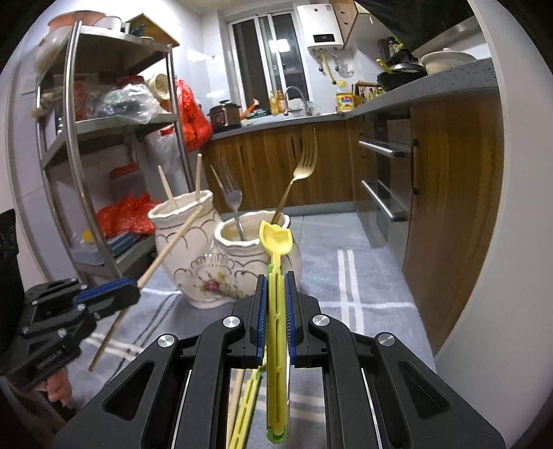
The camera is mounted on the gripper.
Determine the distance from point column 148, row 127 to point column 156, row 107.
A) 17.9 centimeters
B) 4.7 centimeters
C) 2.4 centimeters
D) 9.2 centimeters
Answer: A
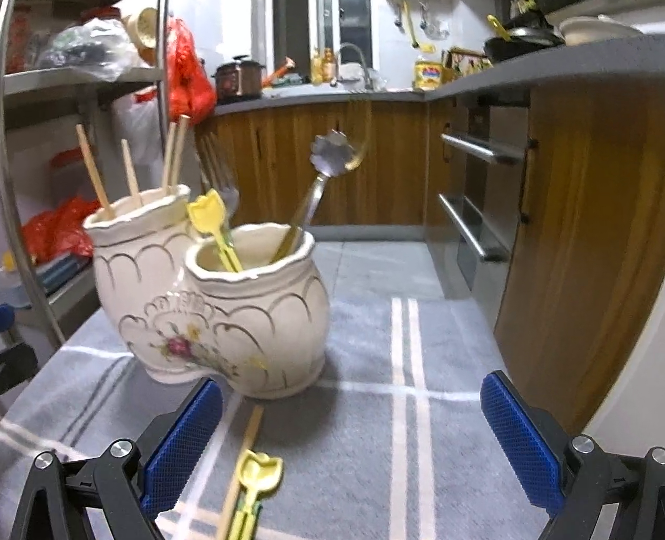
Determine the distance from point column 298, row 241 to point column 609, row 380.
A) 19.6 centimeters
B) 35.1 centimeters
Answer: B
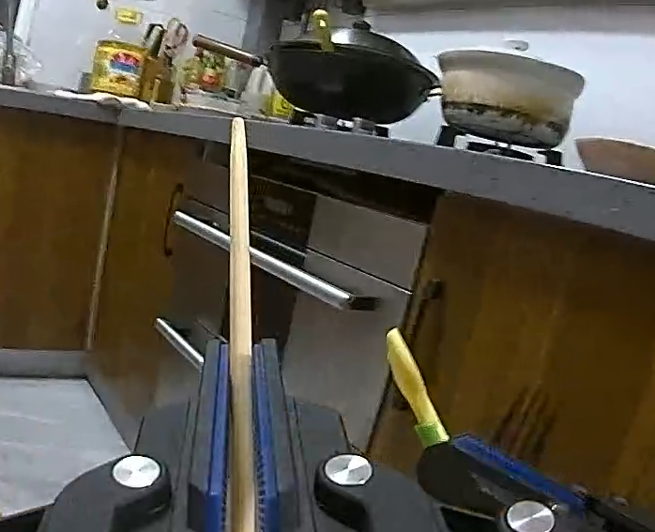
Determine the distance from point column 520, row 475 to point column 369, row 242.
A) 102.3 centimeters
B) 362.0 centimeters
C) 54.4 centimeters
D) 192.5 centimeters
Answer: C
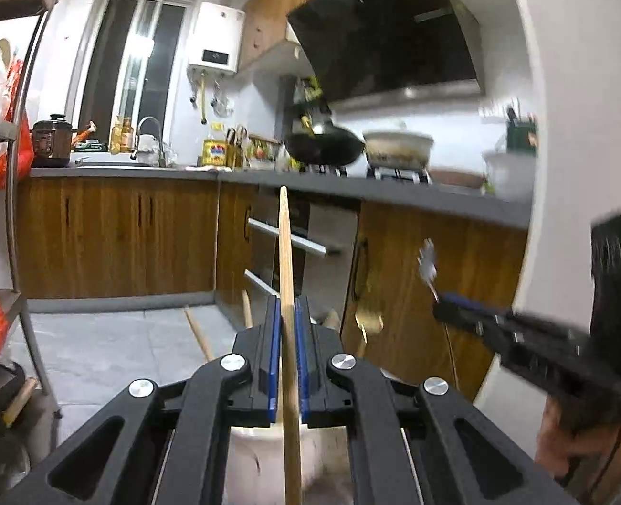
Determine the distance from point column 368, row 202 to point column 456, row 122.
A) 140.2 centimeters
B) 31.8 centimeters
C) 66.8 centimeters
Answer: C
